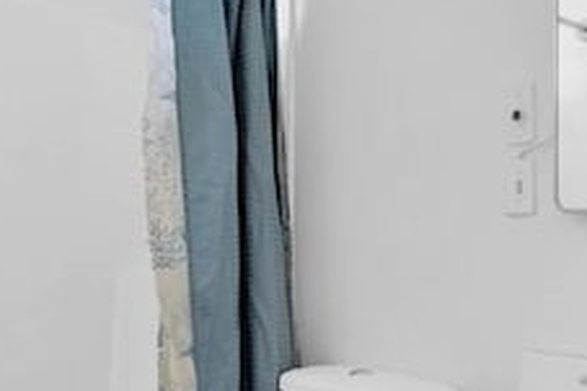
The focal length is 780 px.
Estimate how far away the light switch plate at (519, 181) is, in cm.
159.0
